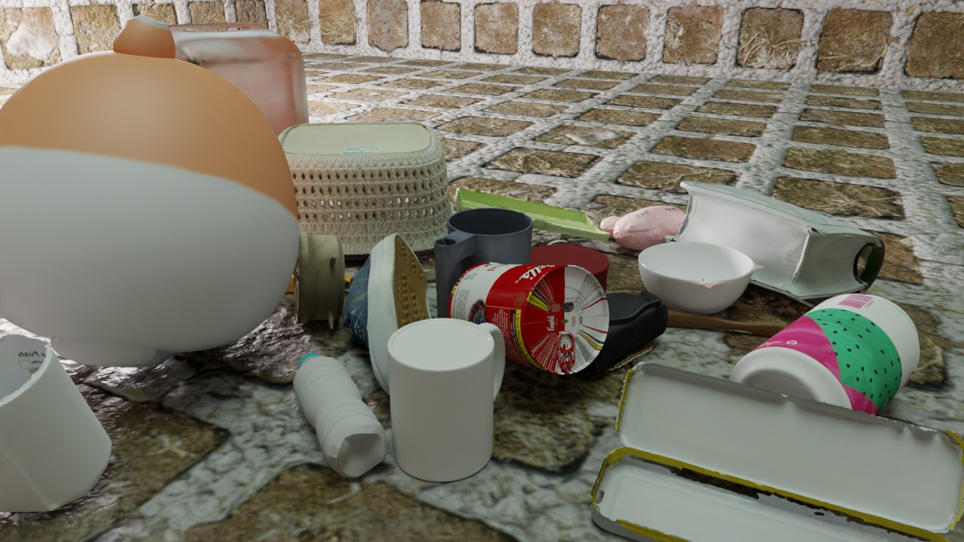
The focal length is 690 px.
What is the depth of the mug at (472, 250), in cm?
67.7
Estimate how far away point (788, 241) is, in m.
0.741
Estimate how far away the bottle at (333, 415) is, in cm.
52.6
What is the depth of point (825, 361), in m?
0.488
